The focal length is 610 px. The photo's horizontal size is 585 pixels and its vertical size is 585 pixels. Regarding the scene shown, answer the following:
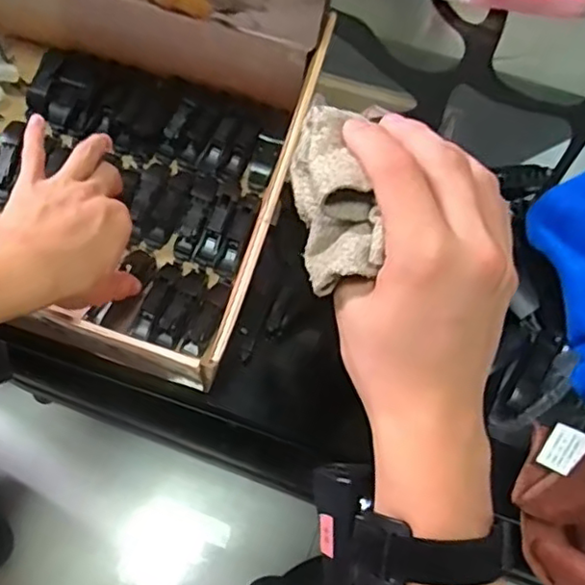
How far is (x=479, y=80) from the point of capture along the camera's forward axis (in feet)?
2.135

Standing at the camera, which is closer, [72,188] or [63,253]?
[63,253]

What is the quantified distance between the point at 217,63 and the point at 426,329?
1.349 ft

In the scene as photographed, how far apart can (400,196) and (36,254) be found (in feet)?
0.662

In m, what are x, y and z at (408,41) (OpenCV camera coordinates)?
(0.167, -0.375, 1.056)

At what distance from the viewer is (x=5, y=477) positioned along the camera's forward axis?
0.829m

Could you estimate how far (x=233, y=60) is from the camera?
590 millimetres

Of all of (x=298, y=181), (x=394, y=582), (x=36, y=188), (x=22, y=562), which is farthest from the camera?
(x=22, y=562)

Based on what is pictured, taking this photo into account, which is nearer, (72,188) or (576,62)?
(72,188)

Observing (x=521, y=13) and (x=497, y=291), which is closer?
(x=497, y=291)

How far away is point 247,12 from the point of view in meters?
0.468

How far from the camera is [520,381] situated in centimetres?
50.4

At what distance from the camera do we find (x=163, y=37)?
0.602 meters

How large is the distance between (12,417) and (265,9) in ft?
2.232

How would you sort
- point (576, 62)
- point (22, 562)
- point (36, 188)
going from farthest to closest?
point (22, 562)
point (576, 62)
point (36, 188)

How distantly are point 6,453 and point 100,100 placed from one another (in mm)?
556

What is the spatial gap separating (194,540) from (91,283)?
1.868ft

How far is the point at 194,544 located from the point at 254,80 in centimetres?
60.3

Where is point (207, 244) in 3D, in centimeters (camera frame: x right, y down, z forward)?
(-7.4, -3.9, 52.5)

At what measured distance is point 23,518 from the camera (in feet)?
2.674

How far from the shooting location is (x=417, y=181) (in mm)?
277

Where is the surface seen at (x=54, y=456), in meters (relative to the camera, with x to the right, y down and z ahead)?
(-0.359, 0.246, 0.848)

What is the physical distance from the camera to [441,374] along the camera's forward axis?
0.283m
